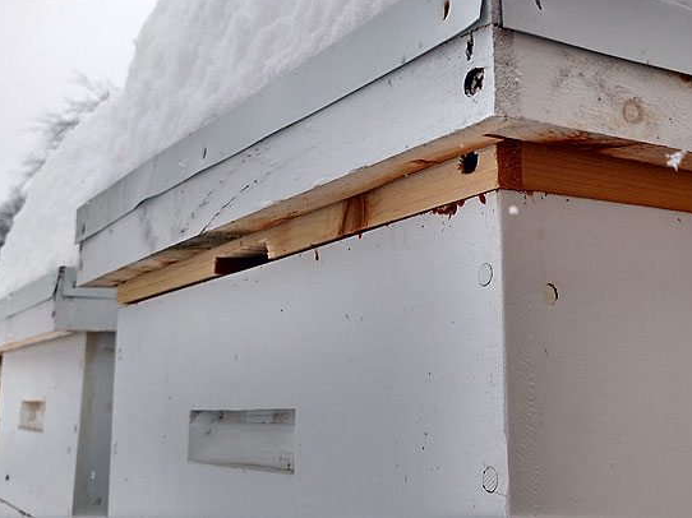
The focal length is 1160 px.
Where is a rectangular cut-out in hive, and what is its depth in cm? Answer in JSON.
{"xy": [244, 439], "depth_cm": 105.8}
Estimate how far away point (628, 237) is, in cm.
81.8
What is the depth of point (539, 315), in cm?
75.9
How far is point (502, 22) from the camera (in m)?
0.74
